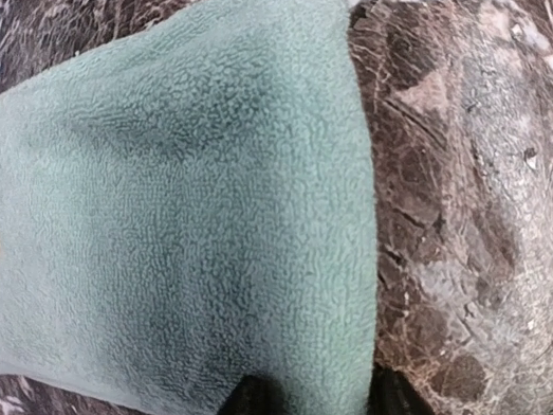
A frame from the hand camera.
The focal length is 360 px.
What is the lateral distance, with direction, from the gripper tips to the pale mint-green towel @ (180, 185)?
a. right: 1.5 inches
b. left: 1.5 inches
b.

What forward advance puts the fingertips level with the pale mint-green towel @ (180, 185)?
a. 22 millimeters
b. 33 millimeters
a.

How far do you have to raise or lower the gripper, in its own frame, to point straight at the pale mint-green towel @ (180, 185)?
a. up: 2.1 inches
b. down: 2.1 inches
a.

